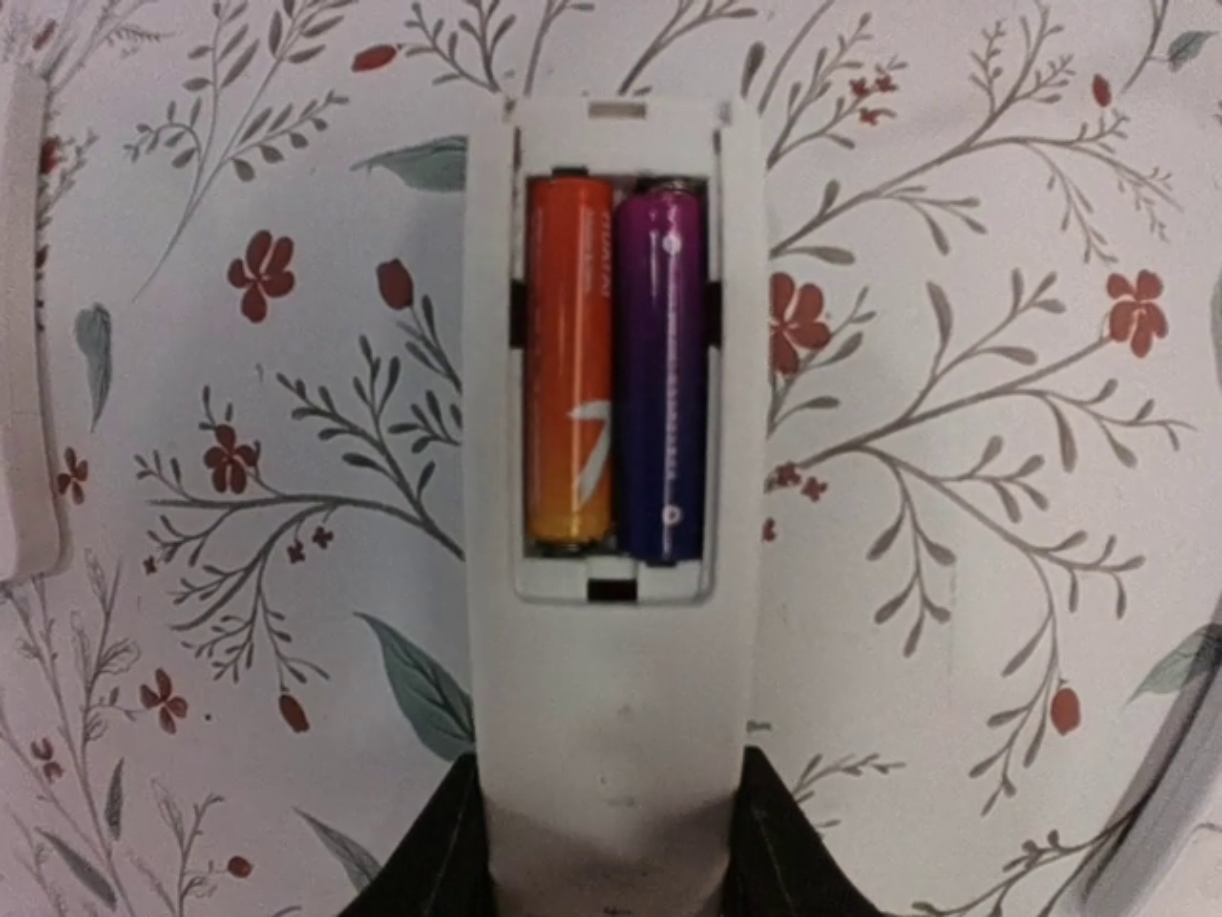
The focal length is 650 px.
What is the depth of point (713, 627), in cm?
7.5
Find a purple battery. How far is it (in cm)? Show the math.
Position in the image: (659, 220)
Edge pixels: (661, 182), (661, 562)
Size in pixels = 562 − 182 = 380 px
Physical size ≈ 4.5 cm
Distance from the camera = focal length × physical size ÷ size in pixels = 650 × 4.5 ÷ 380 = 7.7 cm
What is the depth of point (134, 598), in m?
0.112
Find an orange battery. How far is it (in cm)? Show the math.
Position in the image: (569, 371)
Edge pixels: (568, 549), (570, 176)
Size in pixels = √((570 − 568)² + (549 − 176)²) = 373 px
Physical size ≈ 4.4 cm
Distance from the camera = focal length × physical size ÷ size in pixels = 650 × 4.4 ÷ 373 = 7.7 cm
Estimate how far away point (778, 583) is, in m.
0.101
